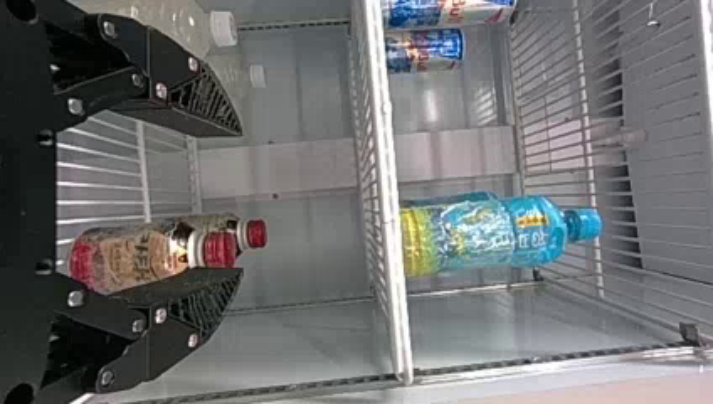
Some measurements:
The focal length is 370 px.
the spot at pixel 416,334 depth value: 43.8 cm
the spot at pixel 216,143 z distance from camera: 63.4 cm
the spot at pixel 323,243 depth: 64.8 cm
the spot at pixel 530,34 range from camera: 56.3 cm
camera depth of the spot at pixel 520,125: 62.4 cm
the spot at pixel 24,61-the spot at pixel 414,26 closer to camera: The spot at pixel 24,61
